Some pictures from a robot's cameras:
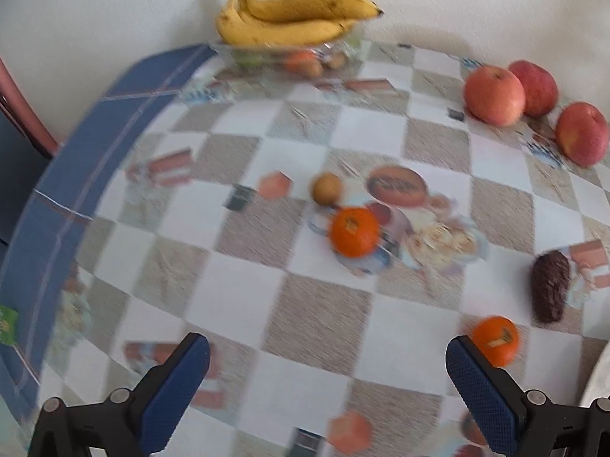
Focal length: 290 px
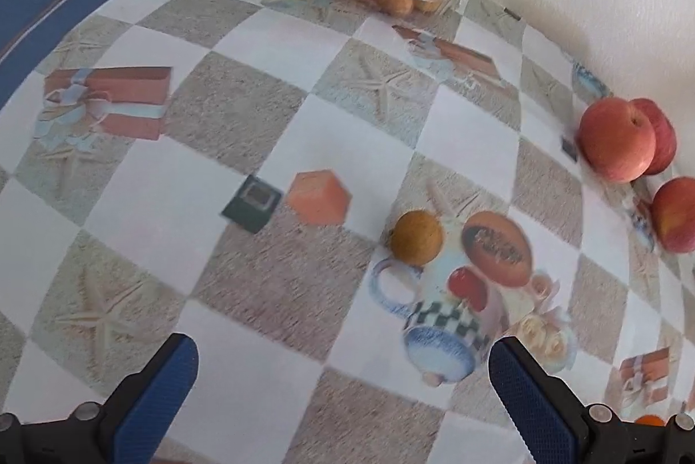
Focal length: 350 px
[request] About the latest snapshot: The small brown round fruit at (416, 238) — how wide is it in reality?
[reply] 1.0 in.
